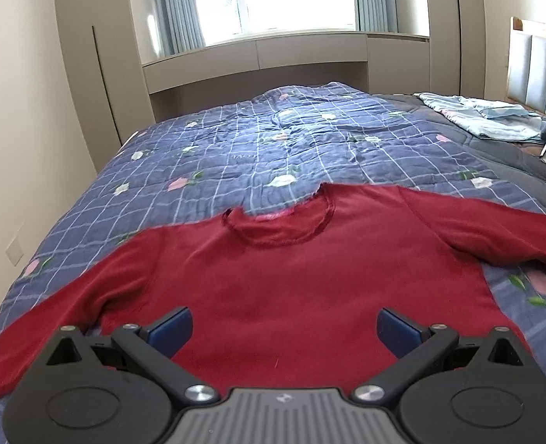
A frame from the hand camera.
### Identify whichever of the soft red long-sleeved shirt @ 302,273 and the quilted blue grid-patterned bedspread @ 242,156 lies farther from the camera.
quilted blue grid-patterned bedspread

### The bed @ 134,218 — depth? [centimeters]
48.3

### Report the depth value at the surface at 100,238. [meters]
0.447

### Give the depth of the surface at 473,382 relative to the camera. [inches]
2.0

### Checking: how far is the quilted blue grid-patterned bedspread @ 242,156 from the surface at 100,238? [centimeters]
36.2

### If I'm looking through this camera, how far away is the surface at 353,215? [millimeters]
366

